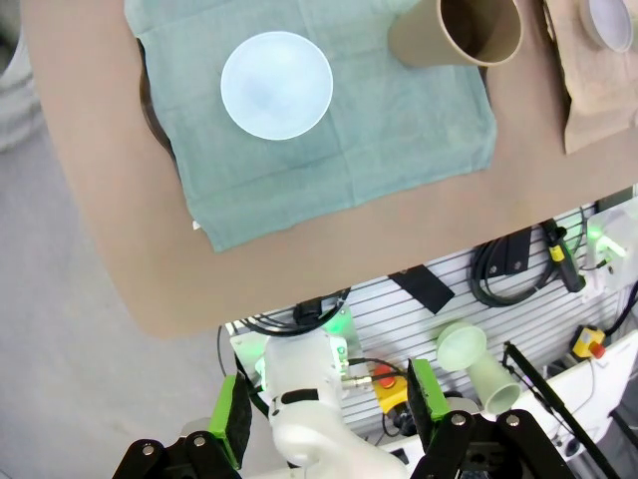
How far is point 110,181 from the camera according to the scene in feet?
1.342

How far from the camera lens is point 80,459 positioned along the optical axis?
177.9cm

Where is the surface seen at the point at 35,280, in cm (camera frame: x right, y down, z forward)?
(-127.3, 15.4, 130.1)

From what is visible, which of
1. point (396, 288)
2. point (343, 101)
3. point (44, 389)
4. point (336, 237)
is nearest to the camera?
point (343, 101)

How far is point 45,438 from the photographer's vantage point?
5.498 ft

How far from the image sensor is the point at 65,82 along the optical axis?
349 mm

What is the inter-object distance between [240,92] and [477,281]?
0.577m

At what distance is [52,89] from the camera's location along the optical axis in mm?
348

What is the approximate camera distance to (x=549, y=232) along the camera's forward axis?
639 millimetres

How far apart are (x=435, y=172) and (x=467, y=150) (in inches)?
2.28

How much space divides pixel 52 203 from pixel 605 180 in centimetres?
176.0

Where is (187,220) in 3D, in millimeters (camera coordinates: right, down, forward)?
(-163, -35, 446)

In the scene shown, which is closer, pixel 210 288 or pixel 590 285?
pixel 210 288

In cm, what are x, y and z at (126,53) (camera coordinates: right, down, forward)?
(-22.7, -23.4, 35.2)

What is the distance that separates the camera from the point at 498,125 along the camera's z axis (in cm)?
45.8

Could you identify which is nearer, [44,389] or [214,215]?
[214,215]

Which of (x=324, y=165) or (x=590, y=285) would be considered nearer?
(x=324, y=165)

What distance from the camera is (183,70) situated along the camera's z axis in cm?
37.2

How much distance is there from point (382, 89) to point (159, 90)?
27.1 cm

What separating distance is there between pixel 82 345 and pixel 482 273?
1.713m

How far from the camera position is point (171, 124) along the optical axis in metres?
0.393

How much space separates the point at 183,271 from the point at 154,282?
1.93 inches

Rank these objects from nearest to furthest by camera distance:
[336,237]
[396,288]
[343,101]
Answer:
[343,101] < [336,237] < [396,288]
